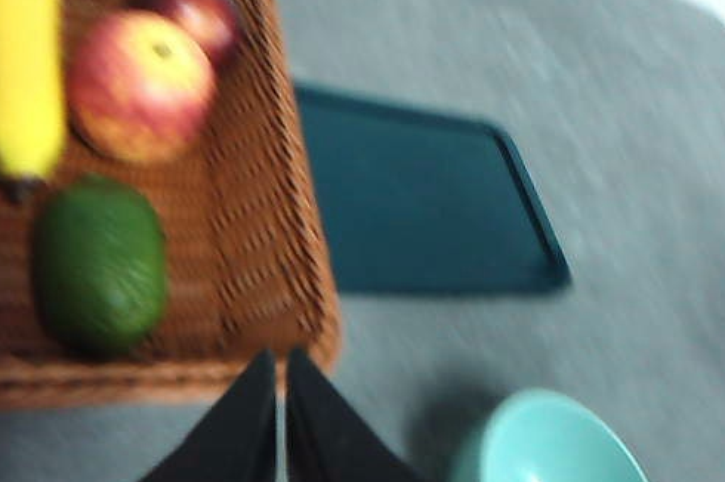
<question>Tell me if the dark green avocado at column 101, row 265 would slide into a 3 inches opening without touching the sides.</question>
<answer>Yes.</answer>
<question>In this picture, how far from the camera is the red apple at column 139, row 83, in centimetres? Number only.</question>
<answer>31.5</answer>
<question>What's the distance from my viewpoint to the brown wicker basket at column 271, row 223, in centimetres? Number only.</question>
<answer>34.4</answer>
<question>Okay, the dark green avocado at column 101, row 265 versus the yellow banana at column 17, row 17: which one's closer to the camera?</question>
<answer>dark green avocado</answer>
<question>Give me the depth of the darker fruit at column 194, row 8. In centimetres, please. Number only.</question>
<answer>35.8</answer>
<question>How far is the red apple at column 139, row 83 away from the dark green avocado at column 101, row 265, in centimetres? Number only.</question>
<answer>9.4</answer>
